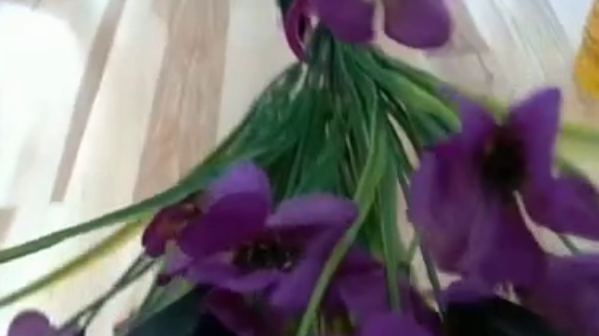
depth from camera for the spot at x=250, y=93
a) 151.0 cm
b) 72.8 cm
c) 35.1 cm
c
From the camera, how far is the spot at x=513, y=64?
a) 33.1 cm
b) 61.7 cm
a
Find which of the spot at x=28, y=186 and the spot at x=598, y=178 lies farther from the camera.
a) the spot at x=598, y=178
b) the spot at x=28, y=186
b
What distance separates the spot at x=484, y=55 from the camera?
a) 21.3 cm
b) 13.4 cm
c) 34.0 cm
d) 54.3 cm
c
